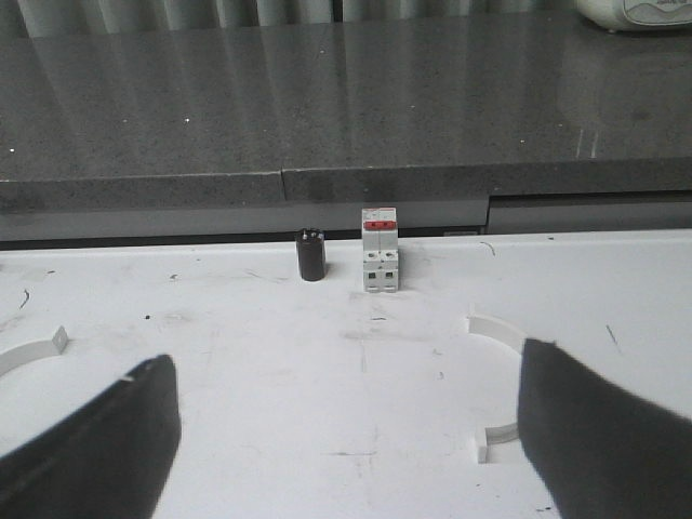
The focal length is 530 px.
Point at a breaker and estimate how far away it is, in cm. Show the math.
Position in the image: (381, 231)
Edge pixels: (378, 208), (381, 290)
Span in pixels = √((381 - 378)² + (290 - 208)²) = 82 px
True span ≈ 8.4 cm
Depth = focal length × true span / span in pixels = 530 × 8.4 / 82 = 54.3 cm
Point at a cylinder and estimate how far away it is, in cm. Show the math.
Position in the image: (308, 238)
Edge pixels: (309, 229), (312, 280)
Span in pixels = √((312 - 309)² + (280 - 229)²) = 51 px
True span ≈ 5.6 cm
Depth = focal length × true span / span in pixels = 530 × 5.6 / 51 = 58.2 cm
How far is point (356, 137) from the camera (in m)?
0.62
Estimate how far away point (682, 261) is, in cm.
55.4
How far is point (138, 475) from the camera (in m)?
0.10
